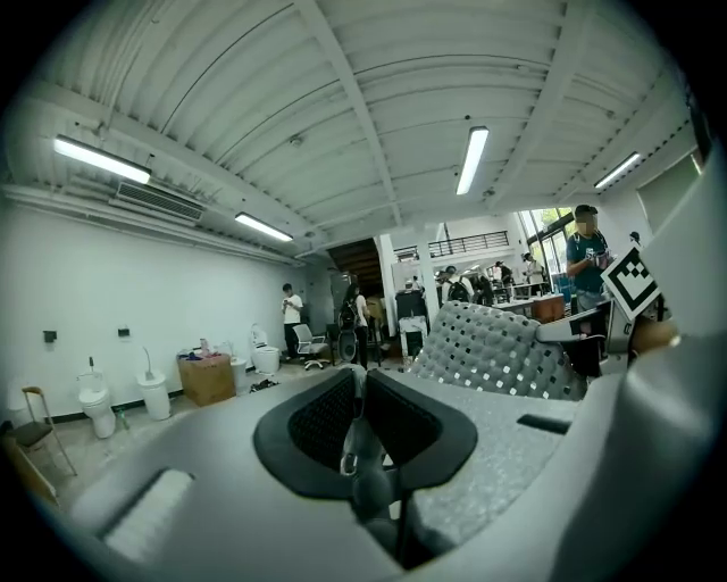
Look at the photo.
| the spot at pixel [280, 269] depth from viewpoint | 4.58 m. |
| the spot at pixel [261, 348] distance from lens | 3.32 m. |
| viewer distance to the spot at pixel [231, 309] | 3.04 m. |
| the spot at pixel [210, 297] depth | 2.64 m. |
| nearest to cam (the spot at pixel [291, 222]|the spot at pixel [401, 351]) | The spot at pixel [291, 222]. |
